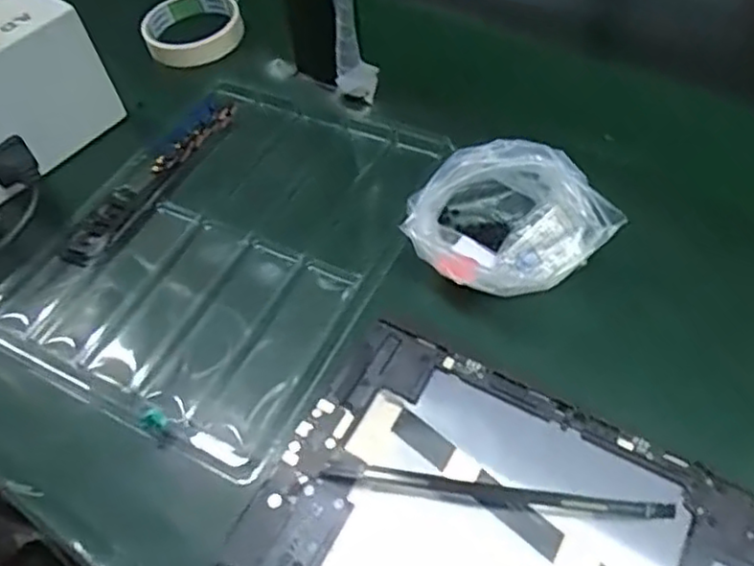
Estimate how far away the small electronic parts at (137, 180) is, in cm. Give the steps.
Endpoints: (227, 97), (68, 263)
Physical span ≈ 17.4 cm
Span in the image = sqrt((227 - 68)^2 + (263 - 97)^2) = 230 px
Focal length ≈ 680 px
Distance = focal length * physical span / span in the image = 680 * 17.4 / 230 = 51.4 cm
